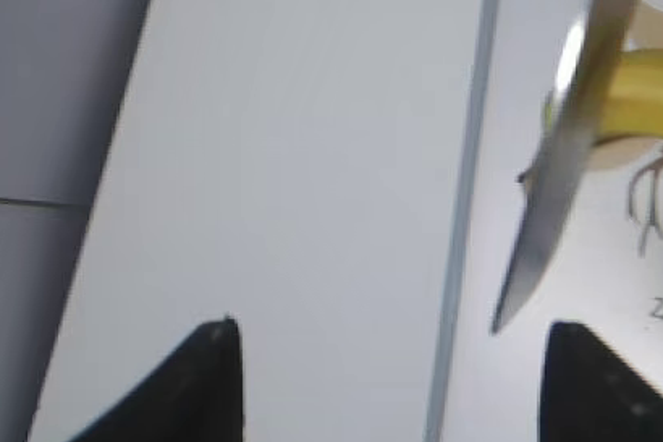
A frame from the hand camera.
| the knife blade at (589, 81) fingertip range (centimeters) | 22.1 |
